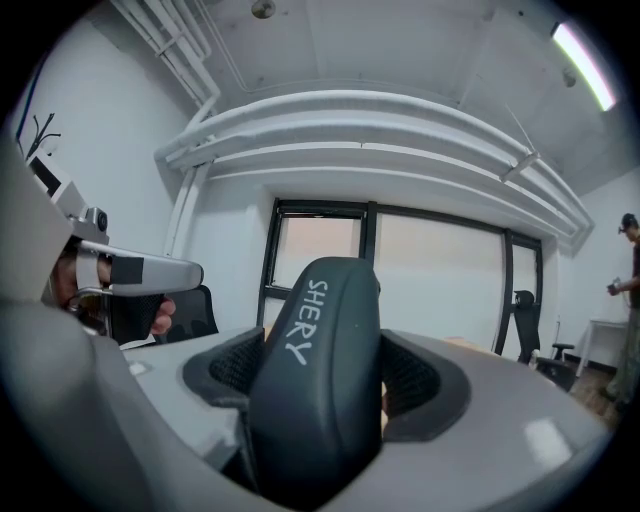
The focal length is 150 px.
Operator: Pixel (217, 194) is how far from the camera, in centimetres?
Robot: Roughly 127 centimetres.
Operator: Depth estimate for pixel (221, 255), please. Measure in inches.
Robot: I'd estimate 46 inches.
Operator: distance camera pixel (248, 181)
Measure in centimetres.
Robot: I'd estimate 122 centimetres.
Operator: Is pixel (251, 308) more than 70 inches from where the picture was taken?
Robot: no
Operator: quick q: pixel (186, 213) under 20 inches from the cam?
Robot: no
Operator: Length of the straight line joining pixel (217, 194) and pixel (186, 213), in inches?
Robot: approx 14 inches
